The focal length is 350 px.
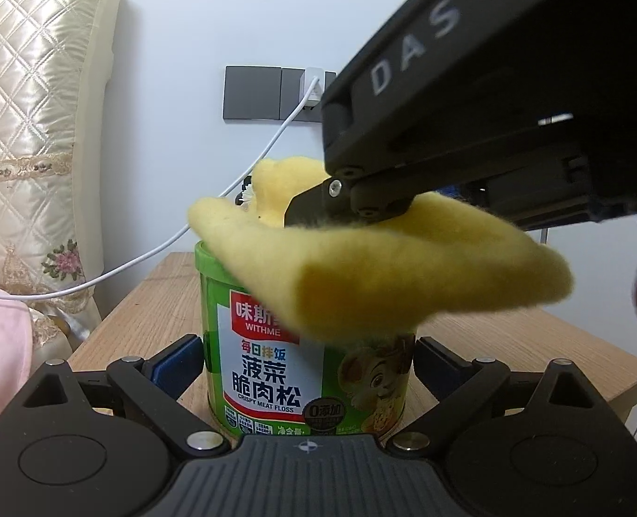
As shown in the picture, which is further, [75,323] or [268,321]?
[75,323]

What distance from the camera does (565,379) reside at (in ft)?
0.25

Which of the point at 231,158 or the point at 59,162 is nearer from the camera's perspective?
the point at 59,162

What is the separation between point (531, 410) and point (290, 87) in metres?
0.54

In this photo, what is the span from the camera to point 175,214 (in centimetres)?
51.0

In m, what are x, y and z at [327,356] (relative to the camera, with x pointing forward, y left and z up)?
(0.105, -0.003, -0.030)

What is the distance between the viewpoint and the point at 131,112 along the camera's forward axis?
0.46m

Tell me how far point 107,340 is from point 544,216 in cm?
26.3

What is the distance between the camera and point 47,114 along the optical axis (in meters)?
0.32

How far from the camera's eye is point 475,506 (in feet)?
0.13

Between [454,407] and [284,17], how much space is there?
60.0 centimetres

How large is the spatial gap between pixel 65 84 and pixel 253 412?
18.21 inches

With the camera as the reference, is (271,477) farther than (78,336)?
No

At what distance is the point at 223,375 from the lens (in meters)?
0.12

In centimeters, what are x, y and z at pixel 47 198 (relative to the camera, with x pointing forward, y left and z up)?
(34.2, 34.0, 7.6)

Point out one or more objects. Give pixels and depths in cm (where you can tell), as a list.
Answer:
- folded yellow cloth [386,265]
- wooden bedside table [521,344]: 23.2 cm
- green round can [307,377]: 10.6 cm

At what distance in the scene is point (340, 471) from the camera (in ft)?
0.17

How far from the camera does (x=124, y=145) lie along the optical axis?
0.47m
